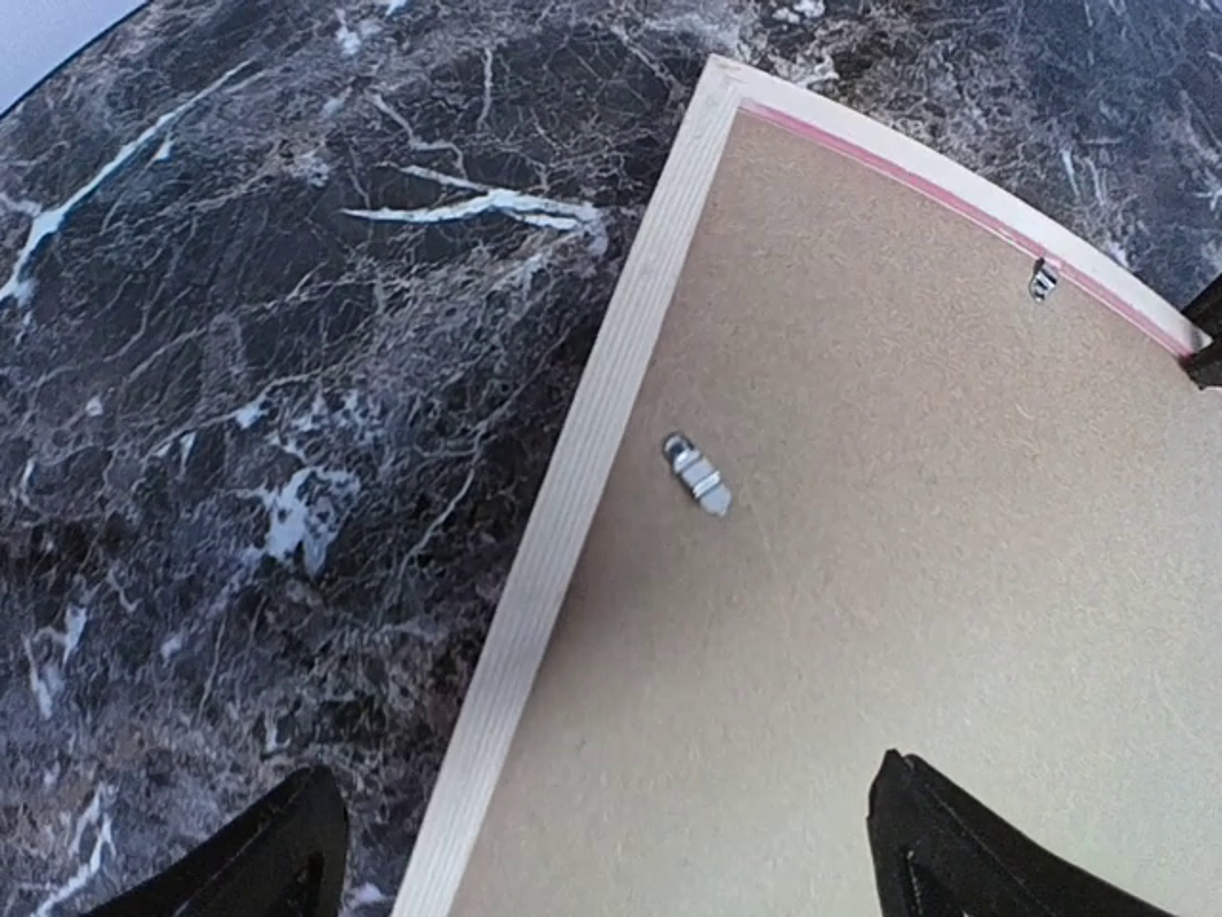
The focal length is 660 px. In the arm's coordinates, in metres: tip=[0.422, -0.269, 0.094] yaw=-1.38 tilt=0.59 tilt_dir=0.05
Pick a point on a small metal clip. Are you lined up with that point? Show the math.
Small metal clip: pixel (694, 469)
Spot straight below the gripper: (581, 710)
Offset right in the image ≈ 0.032 m
Offset up in the image ≈ 0.065 m
Image right, in the arm's axes = (cos(yaw), sin(yaw)) = (cos(-1.38), sin(-1.38)) = (0.190, -0.982)
Image up, in the arm's axes = (-sin(yaw), cos(yaw)) = (0.982, 0.190)
Move = offset right × image right + offset up × image up = 0.032 × (0.190, -0.982) + 0.065 × (0.982, 0.190) = (0.070, -0.019) m
Goal = tip + move = (0.422, -0.269) + (0.070, -0.019) = (0.492, -0.288) m
Distance to move = √(0.070² + (-0.019)²) = 0.073 m
Lined up (within 0.02 m)? 0.073 ≥ 0.02, so no
